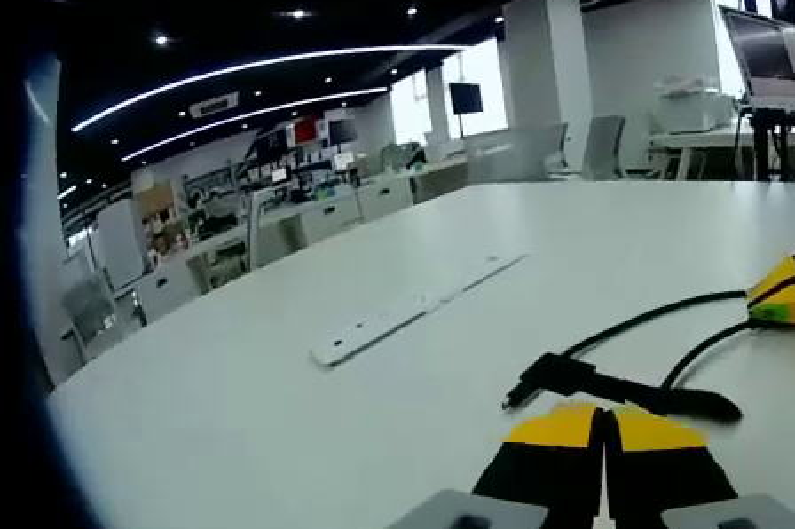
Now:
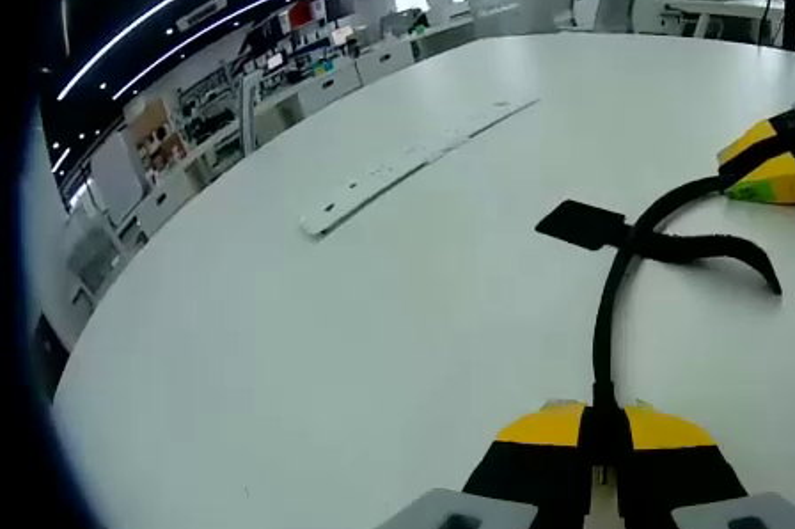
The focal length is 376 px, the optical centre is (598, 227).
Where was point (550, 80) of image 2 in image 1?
[538, 234]
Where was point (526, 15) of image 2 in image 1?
[519, 156]
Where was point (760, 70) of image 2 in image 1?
[737, 204]
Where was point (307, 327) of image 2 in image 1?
[320, 443]
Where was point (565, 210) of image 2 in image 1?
[544, 362]
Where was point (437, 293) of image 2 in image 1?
[437, 428]
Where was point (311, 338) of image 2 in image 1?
[323, 452]
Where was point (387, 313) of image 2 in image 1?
[394, 441]
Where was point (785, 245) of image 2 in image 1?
[740, 379]
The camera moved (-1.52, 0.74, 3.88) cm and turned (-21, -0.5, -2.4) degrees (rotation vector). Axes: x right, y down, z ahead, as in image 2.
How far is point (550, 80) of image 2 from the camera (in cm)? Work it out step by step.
In image 1: (538, 234)
Lens distortion: too large to triangulate
Estimated depth ~ 48.2 cm
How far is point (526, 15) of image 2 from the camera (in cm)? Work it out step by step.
In image 1: (519, 156)
Lens distortion: too large to triangulate
Estimated depth ~ 185.6 cm
